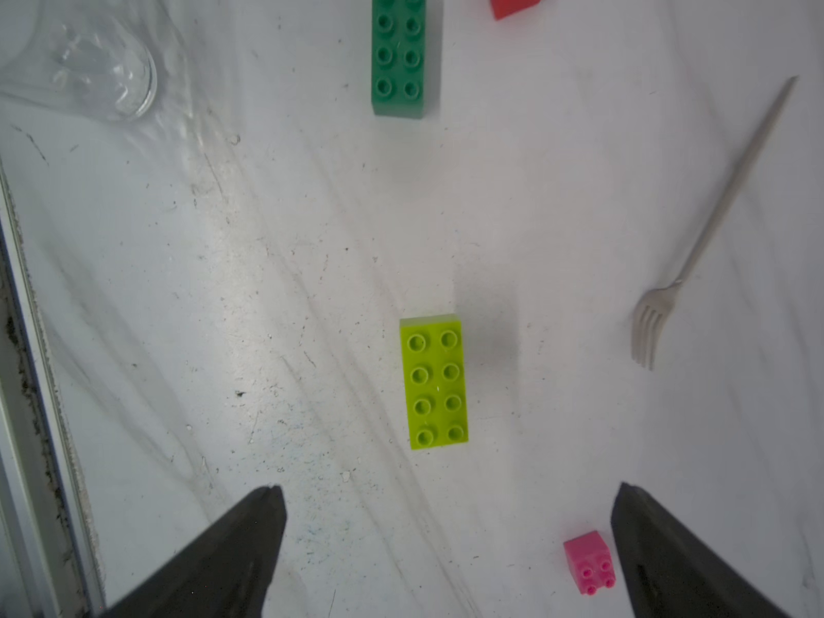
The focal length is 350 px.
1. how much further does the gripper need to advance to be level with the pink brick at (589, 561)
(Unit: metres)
About 0.103 metres, forward only.
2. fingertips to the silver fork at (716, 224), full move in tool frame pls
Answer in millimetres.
Move 202 millimetres right, 24 millimetres up and 200 millimetres forward.
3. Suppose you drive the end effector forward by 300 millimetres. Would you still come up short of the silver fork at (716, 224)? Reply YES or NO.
NO
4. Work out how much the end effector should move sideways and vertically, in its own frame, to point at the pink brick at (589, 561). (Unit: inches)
To line the gripper up with the pink brick at (589, 561) in its own frame, it should move 4.5 inches right and 8.2 inches down.
